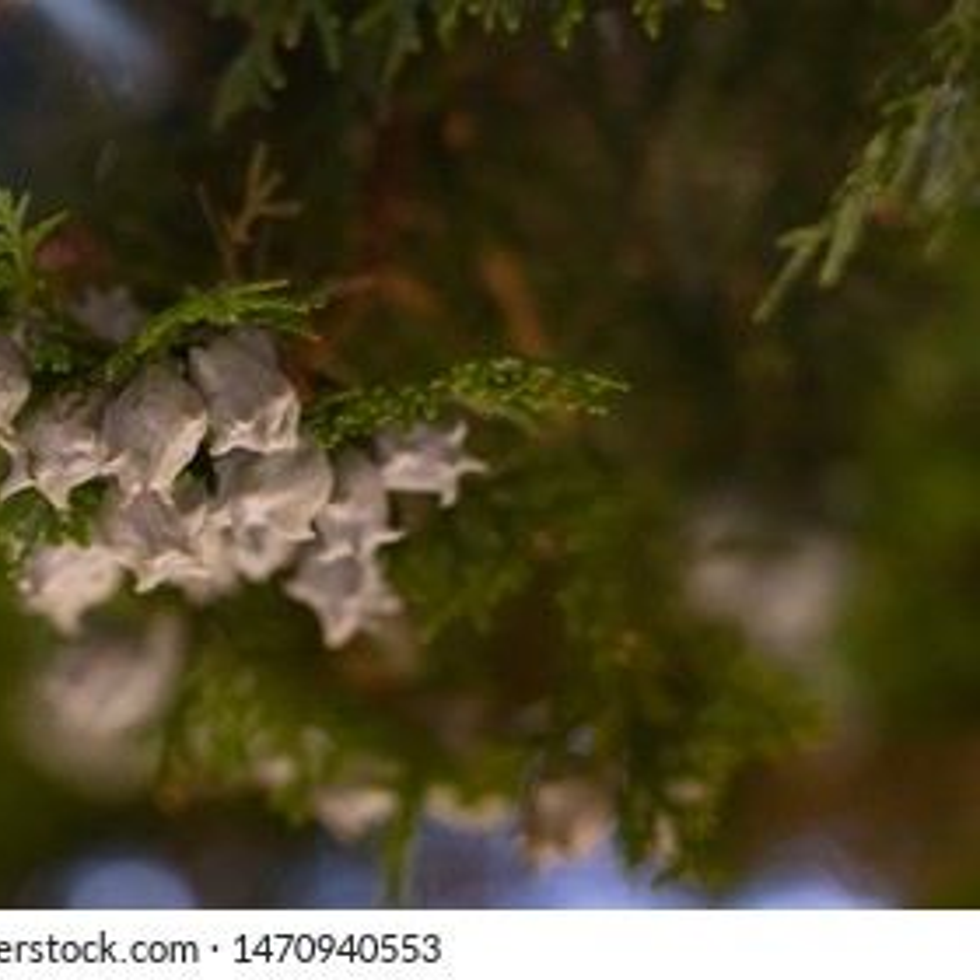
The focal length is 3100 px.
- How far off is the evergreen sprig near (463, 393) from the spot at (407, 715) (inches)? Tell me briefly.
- approx 5.5 inches
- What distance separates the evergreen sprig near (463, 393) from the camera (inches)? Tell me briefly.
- Roughly 18.2 inches.
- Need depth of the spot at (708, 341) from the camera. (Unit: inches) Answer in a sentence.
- It's 23.8 inches away.
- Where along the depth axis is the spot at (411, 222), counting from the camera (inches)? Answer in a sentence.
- The camera is 22.4 inches from the spot at (411, 222).
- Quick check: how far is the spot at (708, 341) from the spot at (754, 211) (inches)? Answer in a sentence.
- They're about 1.3 inches apart.
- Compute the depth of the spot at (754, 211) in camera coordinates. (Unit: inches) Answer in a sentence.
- I'd estimate 22.9 inches.
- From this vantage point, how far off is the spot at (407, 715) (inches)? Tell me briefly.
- 23.2 inches from the camera.
